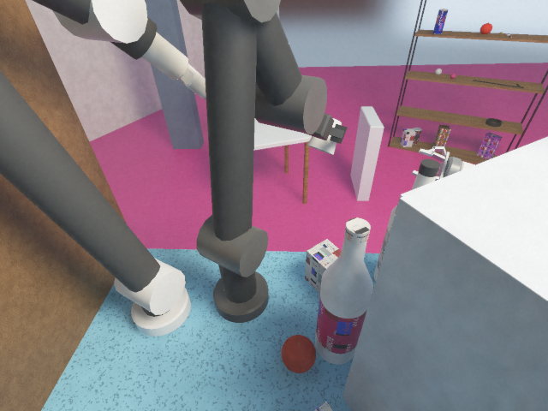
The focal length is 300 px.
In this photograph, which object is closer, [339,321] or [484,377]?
[484,377]

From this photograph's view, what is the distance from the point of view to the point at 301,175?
2154mm

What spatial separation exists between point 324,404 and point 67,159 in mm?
461

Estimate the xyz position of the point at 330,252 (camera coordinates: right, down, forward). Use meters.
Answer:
(0.118, 0.097, 0.618)

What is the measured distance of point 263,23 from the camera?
0.36 m

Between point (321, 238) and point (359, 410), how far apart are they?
1.21 m

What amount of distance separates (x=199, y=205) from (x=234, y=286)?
1410 millimetres

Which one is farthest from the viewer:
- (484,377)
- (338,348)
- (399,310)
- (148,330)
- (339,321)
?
(148,330)

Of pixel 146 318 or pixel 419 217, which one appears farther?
pixel 146 318

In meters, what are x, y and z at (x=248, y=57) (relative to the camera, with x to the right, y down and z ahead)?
(-0.031, -0.182, 0.368)

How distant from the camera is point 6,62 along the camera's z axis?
0.43 metres

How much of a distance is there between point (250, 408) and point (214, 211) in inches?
12.85

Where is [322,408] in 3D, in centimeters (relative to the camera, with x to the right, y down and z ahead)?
(6.7, 28.1, 41.4)

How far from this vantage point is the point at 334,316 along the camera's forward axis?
44.8 cm

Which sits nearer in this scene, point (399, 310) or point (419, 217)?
point (419, 217)

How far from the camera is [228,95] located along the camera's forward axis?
1.243 feet

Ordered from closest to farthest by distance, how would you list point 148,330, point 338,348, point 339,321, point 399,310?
point 399,310 → point 339,321 → point 338,348 → point 148,330

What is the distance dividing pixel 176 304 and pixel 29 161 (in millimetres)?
385

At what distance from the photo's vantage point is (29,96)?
46.3 cm

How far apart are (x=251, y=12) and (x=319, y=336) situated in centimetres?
48.8

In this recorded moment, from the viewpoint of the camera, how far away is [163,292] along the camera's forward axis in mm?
535

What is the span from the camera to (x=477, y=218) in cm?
21.7

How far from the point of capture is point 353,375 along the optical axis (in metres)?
0.43
